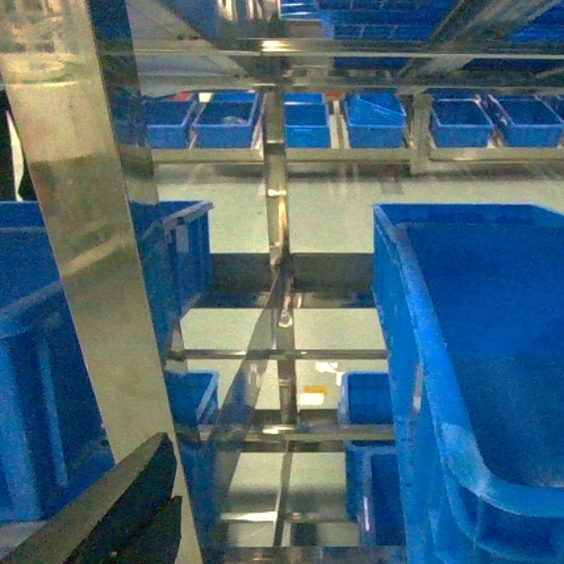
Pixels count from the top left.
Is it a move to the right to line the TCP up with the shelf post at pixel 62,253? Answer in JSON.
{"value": false}
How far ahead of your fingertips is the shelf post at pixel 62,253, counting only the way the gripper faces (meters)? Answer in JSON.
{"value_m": 0.138}
